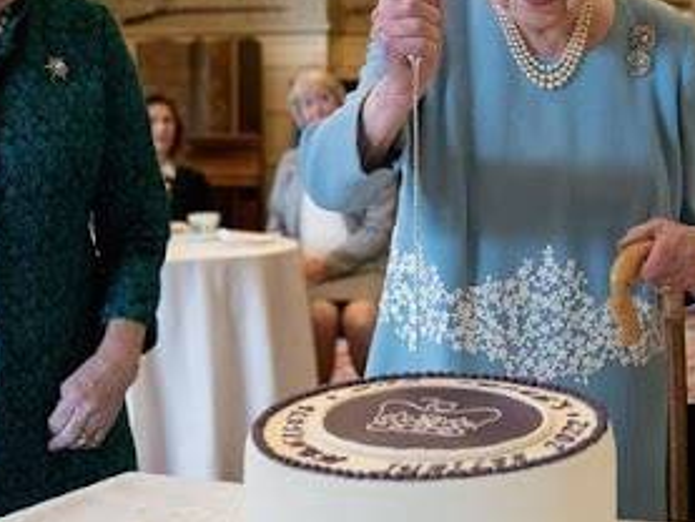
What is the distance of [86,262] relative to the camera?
2.13 m

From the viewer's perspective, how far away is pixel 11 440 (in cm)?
203

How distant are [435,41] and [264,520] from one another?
660 mm

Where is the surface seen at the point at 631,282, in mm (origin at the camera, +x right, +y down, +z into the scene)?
(282, 21, 1578)

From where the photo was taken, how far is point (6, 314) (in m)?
2.01

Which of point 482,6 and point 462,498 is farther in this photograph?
point 482,6

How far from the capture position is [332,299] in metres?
5.93

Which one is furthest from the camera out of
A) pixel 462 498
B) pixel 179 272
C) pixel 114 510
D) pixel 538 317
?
pixel 179 272

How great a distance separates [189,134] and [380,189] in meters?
12.5

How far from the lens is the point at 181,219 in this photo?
6874 millimetres

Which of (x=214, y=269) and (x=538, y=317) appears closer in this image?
(x=538, y=317)

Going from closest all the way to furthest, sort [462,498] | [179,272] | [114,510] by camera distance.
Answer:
1. [462,498]
2. [114,510]
3. [179,272]

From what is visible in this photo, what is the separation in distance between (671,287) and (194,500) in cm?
51

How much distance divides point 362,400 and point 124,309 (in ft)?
3.04

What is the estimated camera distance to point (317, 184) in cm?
178

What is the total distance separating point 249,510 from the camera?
1.13 metres

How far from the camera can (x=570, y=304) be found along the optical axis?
1.80 m

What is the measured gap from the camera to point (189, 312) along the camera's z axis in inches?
184

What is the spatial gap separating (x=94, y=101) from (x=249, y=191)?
12.0 m

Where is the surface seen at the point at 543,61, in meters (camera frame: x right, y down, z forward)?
(0.22, -0.23, 1.83)

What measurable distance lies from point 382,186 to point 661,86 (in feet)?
1.14

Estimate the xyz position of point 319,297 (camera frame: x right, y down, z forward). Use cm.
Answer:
(-10, 13, 592)

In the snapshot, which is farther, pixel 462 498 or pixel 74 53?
pixel 74 53
